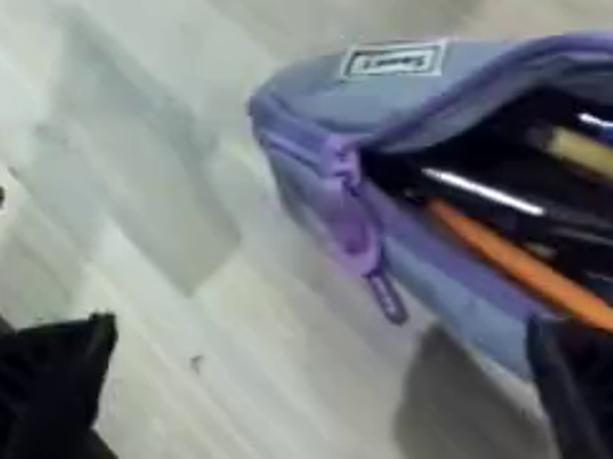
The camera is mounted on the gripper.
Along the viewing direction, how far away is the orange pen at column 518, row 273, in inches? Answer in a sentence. Along the camera's viewing axis, the orange pen at column 518, row 273 is 12.1in out.
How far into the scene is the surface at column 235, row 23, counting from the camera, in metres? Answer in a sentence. Looking through the camera, the surface at column 235, row 23 is about 0.433m away.
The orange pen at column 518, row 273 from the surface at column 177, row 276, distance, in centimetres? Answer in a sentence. The actual distance between the orange pen at column 518, row 273 and the surface at column 177, row 276 is close to 18.6cm.
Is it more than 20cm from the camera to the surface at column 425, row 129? Yes.
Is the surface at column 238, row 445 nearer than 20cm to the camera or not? No.
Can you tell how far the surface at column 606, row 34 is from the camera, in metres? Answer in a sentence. In camera coordinates, the surface at column 606, row 34 has a depth of 0.259m.
